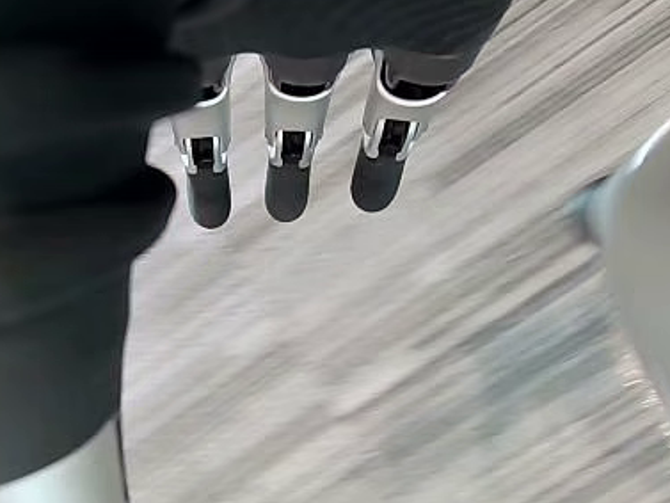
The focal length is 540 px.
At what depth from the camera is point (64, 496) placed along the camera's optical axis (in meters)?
0.058

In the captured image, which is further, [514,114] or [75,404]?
[514,114]

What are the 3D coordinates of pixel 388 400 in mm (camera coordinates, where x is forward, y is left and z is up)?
(523, -49, -142)

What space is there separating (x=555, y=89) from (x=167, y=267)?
432 millimetres

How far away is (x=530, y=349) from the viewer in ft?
1.740

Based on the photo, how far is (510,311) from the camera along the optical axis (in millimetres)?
535

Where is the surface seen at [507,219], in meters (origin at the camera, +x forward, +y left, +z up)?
(0.559, -0.165, 0.031)

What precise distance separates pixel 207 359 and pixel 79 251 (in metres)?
0.505

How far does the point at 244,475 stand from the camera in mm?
516

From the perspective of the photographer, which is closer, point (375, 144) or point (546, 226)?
point (375, 144)

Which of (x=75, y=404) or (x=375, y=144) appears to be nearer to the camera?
(x=75, y=404)

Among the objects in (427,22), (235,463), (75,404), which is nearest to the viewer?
(75,404)

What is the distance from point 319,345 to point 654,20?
1.501 ft

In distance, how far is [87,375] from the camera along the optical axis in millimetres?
57

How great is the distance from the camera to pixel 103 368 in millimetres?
59

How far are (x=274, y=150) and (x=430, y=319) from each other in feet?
1.276

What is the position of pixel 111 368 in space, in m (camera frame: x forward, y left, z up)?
(0.061, 0.027, -0.014)

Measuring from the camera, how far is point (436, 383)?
0.524m

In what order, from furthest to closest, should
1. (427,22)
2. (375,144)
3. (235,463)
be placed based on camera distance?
1. (235,463)
2. (375,144)
3. (427,22)

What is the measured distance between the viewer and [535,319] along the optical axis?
536 millimetres

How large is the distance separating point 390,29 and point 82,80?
0.054 metres

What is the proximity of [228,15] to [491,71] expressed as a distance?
0.567 metres

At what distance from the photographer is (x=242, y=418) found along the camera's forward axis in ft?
1.717
